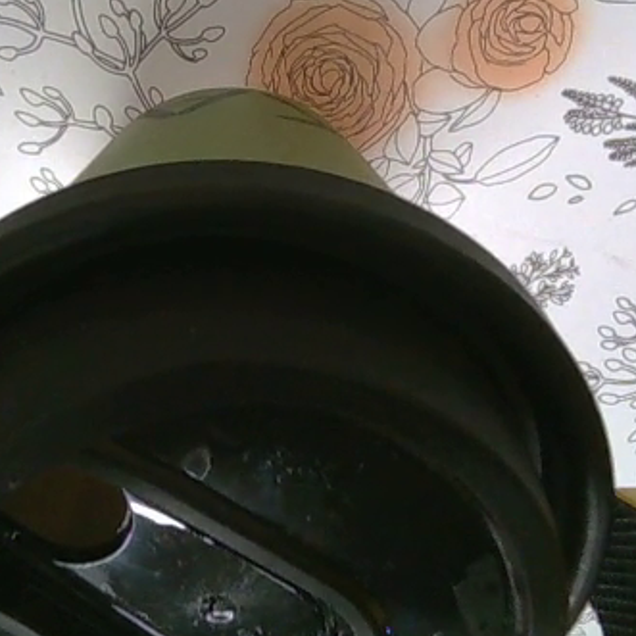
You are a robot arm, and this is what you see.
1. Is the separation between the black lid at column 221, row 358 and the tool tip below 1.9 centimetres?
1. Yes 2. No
2. No
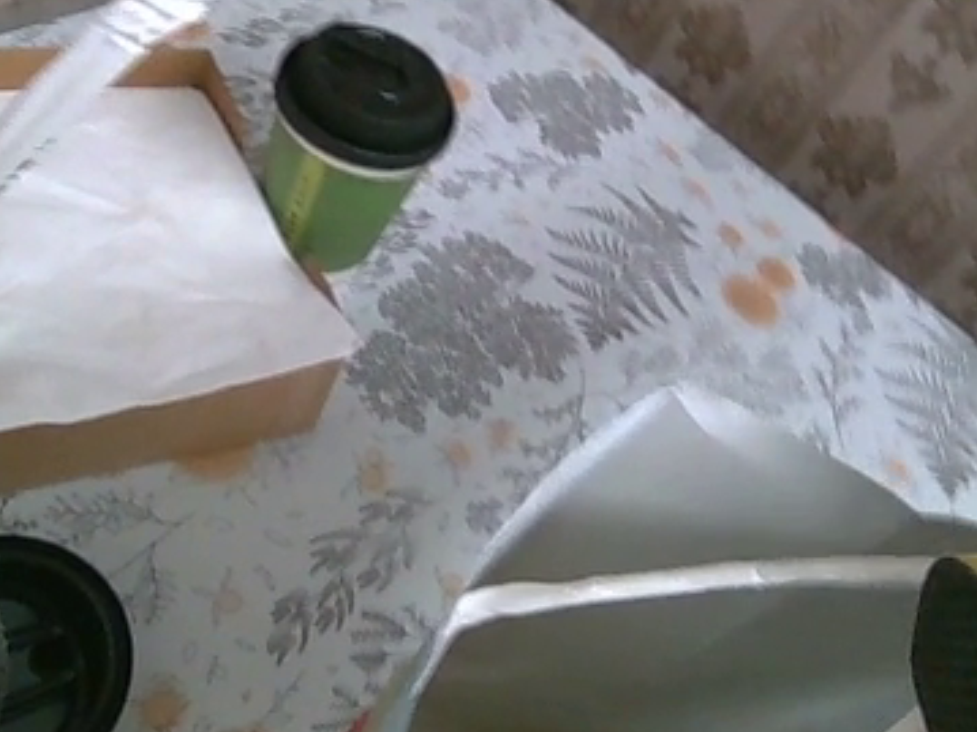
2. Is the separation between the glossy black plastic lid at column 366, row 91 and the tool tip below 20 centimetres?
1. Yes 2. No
2. No
